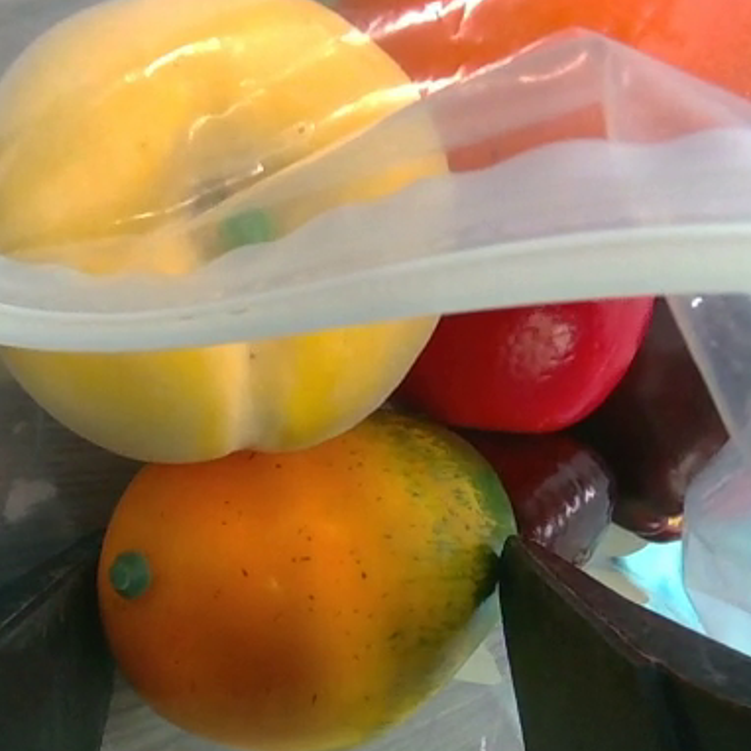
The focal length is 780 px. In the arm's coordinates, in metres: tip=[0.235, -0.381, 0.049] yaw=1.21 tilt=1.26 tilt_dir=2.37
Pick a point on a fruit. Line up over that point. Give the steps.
Fruit: pixel (293, 598)
Going straight down, the gripper lands at: (311, 553)
Offset right in the picture ≈ -0.026 m
Offset up in the picture ≈ -0.009 m
Picture right, in the arm's axes = (cos(yaw), sin(yaw)) = (cos(1.21), sin(1.21)) = (0.353, 0.936)
Picture up, in the arm's axes = (-sin(yaw), cos(yaw)) = (-0.936, 0.353)
Move = offset right * picture right + offset up * picture up = -0.026 * (0.353, 0.936) + (-0.009) * (-0.936, 0.353) = (-0.001, -0.028) m
Goal = tip + move = (0.235, -0.381) + (-0.001, -0.028) = (0.234, -0.409) m
Distance to move = sqrt((-0.001)^2 + (-0.028)^2) = 0.028 m
Lined up before moving (within 0.02 m)? 0.028 >= 0.02, so no
